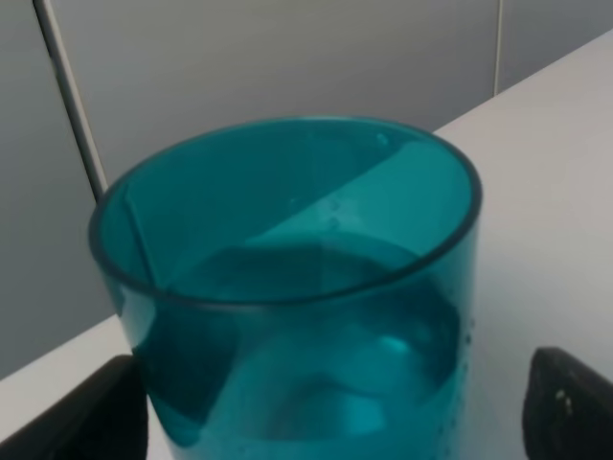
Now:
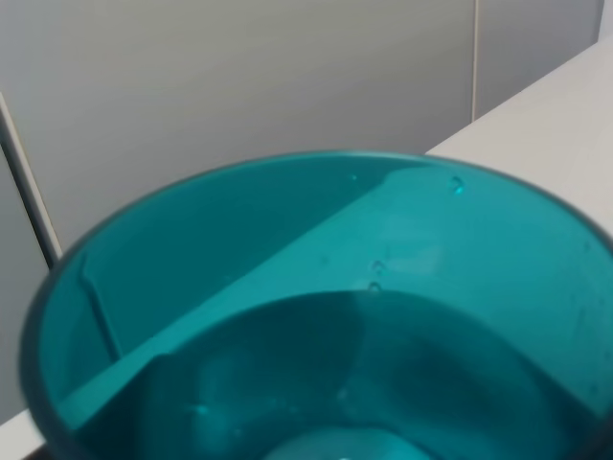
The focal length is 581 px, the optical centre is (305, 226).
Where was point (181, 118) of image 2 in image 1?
[221, 88]
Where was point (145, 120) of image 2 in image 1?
[189, 89]
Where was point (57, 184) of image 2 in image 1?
[111, 144]
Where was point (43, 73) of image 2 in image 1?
[102, 43]
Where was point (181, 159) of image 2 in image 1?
[220, 126]
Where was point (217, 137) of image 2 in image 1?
[253, 107]
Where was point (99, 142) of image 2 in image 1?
[148, 107]
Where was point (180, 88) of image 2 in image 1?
[221, 60]
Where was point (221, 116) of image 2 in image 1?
[257, 87]
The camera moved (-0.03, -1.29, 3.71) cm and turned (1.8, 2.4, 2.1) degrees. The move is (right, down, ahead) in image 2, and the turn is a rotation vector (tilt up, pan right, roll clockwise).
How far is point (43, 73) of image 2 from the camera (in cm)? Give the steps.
Match in image 1: (102, 43)
Lens distortion: small
Corrected for the turn = (102, 43) rotated by (-1.8, -2.4, -2.1) degrees = (70, 68)
Shift in x = 70 - 43 = 27 px
Pixels from centre = 70 - 305 = -235 px
Depth = (focal length * move right - pixels from centre * move ahead) / shift = (581 * (-0.03) - (-235) * 3.71) / 27 = (-17.43 - (-871.85)) / 27 = 854.42 / 27 = 31.6 cm
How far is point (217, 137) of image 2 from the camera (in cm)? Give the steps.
Match in image 1: (253, 107)
Lens distortion: small
Corrected for the turn = (253, 107) rotated by (-1.8, -2.4, -2.1) degrees = (225, 128)
Shift in y = 128 - 137 = -9 px, too small to triangulate
Depth by eye ≈ 40.2 cm
